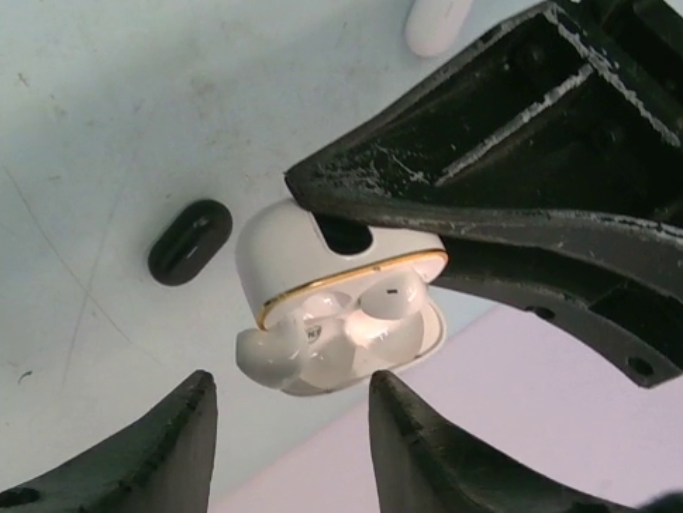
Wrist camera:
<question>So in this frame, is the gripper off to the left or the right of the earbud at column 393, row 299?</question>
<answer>Left.</answer>
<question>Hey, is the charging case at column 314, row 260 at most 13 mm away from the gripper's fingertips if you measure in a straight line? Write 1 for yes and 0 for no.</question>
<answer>0</answer>
